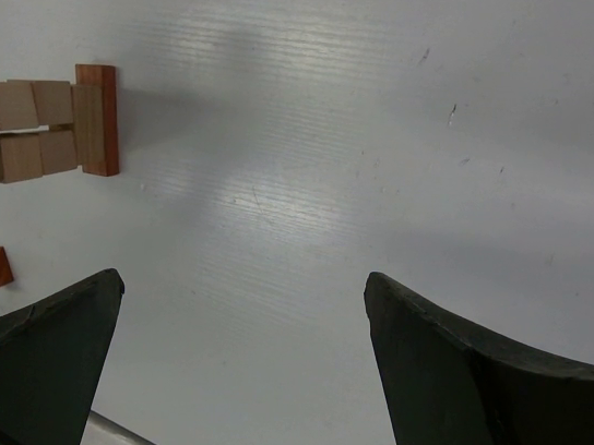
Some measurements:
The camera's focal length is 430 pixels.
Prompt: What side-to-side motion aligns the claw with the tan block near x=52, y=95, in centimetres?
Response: Maybe 13.9 centimetres left.

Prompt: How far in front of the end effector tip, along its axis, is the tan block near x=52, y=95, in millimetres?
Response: Estimated 180 millimetres.

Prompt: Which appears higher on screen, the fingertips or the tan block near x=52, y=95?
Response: In the photo, the tan block near x=52, y=95 appears higher than the fingertips.

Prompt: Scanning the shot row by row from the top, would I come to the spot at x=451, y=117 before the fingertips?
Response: Yes.

